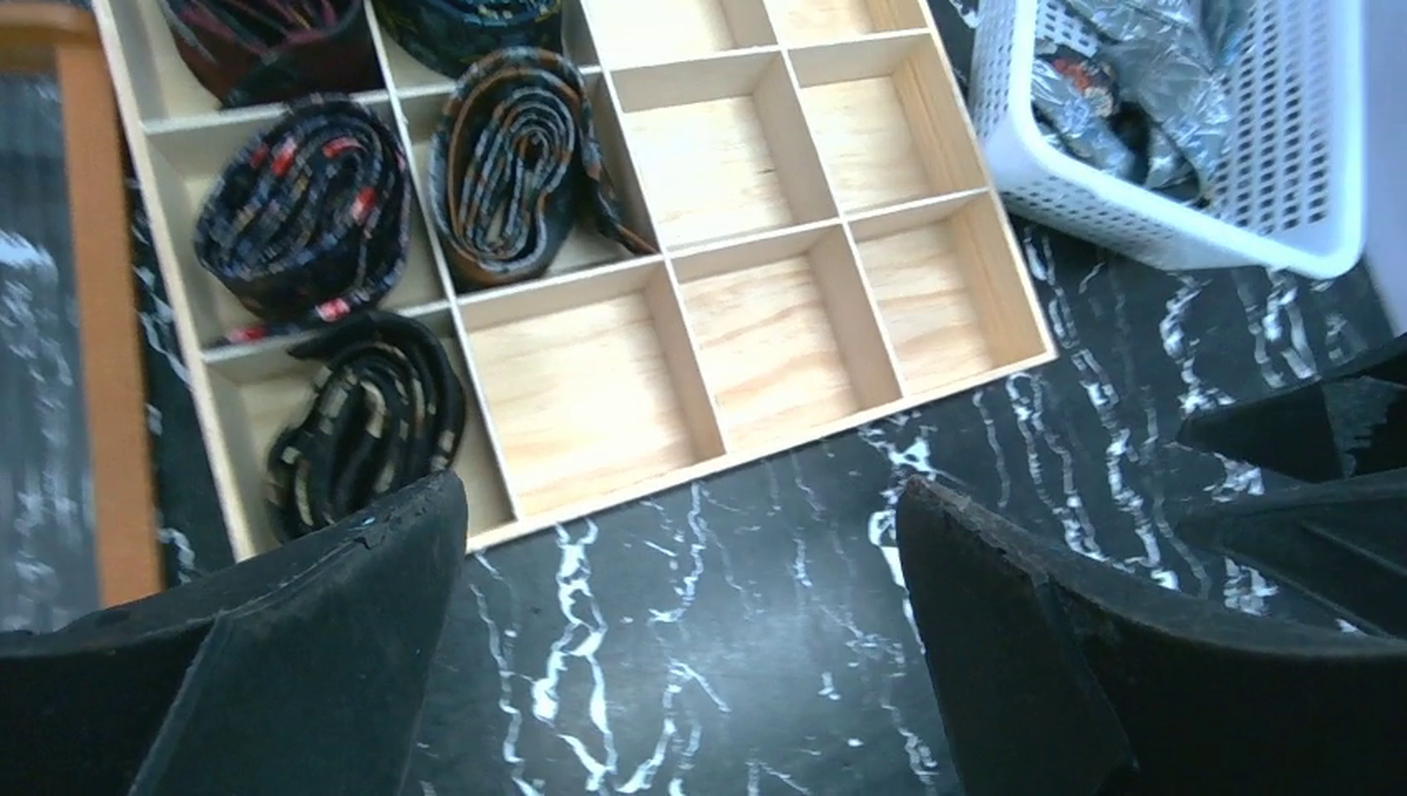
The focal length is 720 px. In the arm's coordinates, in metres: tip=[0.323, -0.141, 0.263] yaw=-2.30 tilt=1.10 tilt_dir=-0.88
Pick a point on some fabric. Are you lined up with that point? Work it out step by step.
Fabric: at (306, 214)
Going straight down, the gripper lands at: (561, 523)
Error right in the image ≈ -0.122 m
Error up in the image ≈ 0.136 m
Image right, in the arm's axes = (cos(yaw), sin(yaw)) = (cos(-2.30), sin(-2.30)) = (-0.666, -0.746)
Image up, in the arm's axes = (-sin(yaw), cos(yaw)) = (0.746, -0.666)
Move = error right × image right + error up × image up = -0.122 × (-0.666, -0.746) + 0.136 × (0.746, -0.666) = (0.183, 0.000) m
New position = tip + move = (0.323, -0.141) + (0.183, 0.000) = (0.506, -0.141) m
Distance to move = √(0.183² + 0.000²) = 0.183 m
Lined up (within 0.02 m)? 0.183 ≥ 0.02, so no
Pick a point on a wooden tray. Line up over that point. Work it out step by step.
Wooden tray: at (828, 305)
Going straight down, the gripper lands at: (561, 523)
Error right in the image ≈ 0.161 m
Error up in the image ≈ 0.135 m
Image right, in the arm's axes = (cos(yaw), sin(yaw)) = (cos(-2.30), sin(-2.30)) = (-0.666, -0.746)
Image up, in the arm's axes = (-sin(yaw), cos(yaw)) = (0.746, -0.666)
Move = error right × image right + error up × image up = 0.161 × (-0.666, -0.746) + 0.135 × (0.746, -0.666) = (-0.007, -0.210) m
New position = tip + move = (0.323, -0.141) + (-0.007, -0.210) = (0.316, -0.351) m
Distance to move = √((-0.007)² + (-0.210)²) = 0.210 m
Already lined up (within 0.02 m)? 0.210 ≥ 0.02, so no
